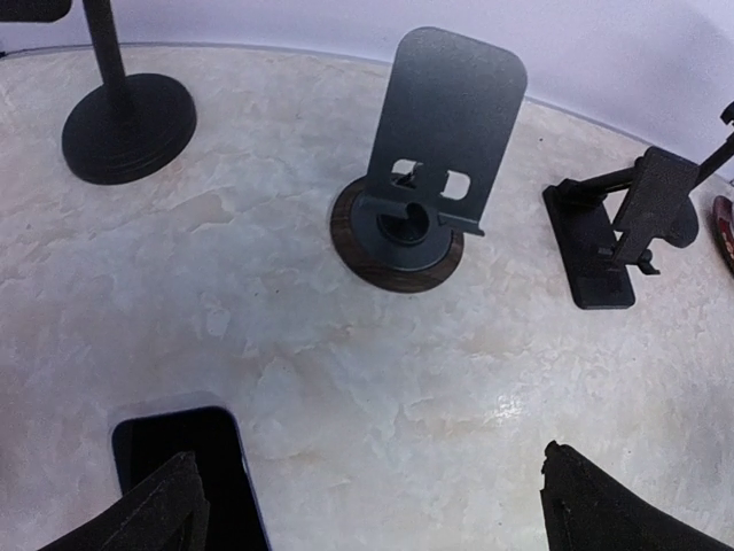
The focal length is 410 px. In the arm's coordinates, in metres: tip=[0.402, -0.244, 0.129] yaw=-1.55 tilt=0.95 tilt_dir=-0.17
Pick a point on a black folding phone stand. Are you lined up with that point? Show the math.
Black folding phone stand: pixel (457, 86)
Spot straight below the gripper: (316, 471)
Error right in the picture ≈ 0.046 m
Error up in the picture ≈ 0.166 m
Picture right, in the arm's axes = (cos(yaw), sin(yaw)) = (cos(-1.55), sin(-1.55)) = (0.021, -1.000)
Picture up, in the arm's axes = (-sin(yaw), cos(yaw)) = (1.000, 0.021)
Move = error right × picture right + error up × picture up = 0.046 × (0.021, -1.000) + 0.166 × (1.000, 0.021) = (0.167, -0.043) m
New position = tip + move = (0.402, -0.244) + (0.167, -0.043) = (0.569, -0.287) m
Distance to move = √(0.167² + (-0.043)²) = 0.172 m
Lined up (within 0.02 m)? 0.172 ≥ 0.02, so no
